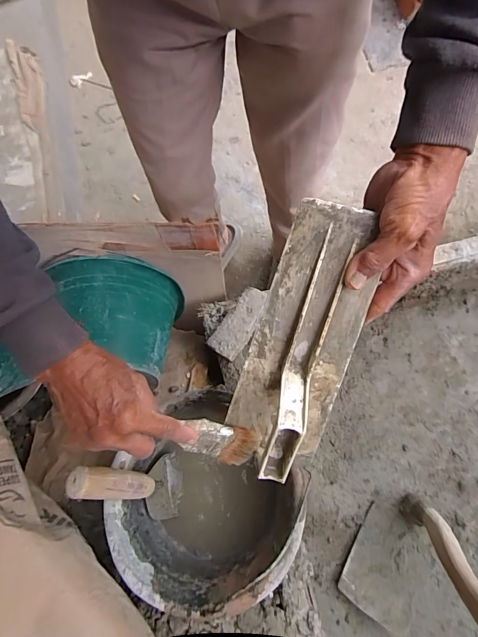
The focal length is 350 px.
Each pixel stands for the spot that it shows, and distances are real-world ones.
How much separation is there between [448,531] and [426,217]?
66.6 centimetres

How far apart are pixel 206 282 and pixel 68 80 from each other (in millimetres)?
1141

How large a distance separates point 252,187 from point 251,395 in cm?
89.1

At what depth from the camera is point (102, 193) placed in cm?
115.0

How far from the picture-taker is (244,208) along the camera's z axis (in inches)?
43.56

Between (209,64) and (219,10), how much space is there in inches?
4.12

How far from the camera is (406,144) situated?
0.292 meters

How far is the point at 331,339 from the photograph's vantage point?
35.1cm

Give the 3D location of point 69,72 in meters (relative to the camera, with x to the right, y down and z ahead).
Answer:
(-0.626, -0.912, 1.302)

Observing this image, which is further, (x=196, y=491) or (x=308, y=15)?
(x=196, y=491)

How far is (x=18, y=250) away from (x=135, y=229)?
25.3 cm

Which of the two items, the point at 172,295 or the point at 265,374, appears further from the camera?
the point at 172,295

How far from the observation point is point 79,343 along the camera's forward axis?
314 millimetres

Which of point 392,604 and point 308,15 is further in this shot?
point 392,604

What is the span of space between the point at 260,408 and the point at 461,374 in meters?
0.812

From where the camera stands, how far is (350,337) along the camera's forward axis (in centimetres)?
34.7

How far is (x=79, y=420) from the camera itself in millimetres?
308

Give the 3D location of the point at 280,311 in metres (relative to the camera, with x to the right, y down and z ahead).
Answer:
(0.040, -0.007, 0.338)

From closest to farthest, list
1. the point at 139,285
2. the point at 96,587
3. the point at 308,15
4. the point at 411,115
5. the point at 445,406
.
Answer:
the point at 411,115 < the point at 308,15 < the point at 96,587 < the point at 139,285 < the point at 445,406

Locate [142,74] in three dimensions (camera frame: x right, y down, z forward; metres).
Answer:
(-0.115, -0.291, 0.418)

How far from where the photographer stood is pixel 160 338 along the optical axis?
61.4 cm

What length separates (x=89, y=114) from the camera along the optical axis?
1.235 m

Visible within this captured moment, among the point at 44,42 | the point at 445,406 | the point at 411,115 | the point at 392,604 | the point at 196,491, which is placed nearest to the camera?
the point at 411,115
